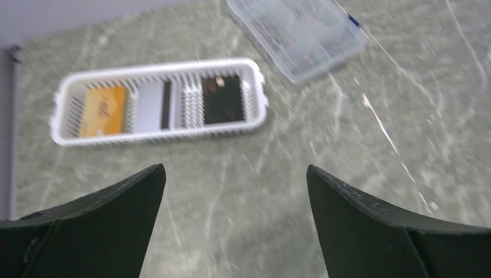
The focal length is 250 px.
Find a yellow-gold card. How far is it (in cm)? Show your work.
Pixel: (105, 110)
Edge pixels: (83, 111), (125, 111)
Apparent size = 125 - 83 = 42 px
Physical size ≈ 5.9 cm
Depth = focal length * physical size / apparent size = 250 * 5.9 / 42 = 35.1 cm
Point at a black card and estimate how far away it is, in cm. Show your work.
Pixel: (222, 92)
Edge pixels: (204, 101), (241, 97)
Apparent size = sqrt((241 - 204)^2 + (101 - 97)^2) = 37 px
Physical size ≈ 5.3 cm
Depth = focal length * physical size / apparent size = 250 * 5.3 / 37 = 35.8 cm
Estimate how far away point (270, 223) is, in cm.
31.0
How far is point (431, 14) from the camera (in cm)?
43.8
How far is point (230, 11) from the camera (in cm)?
41.4
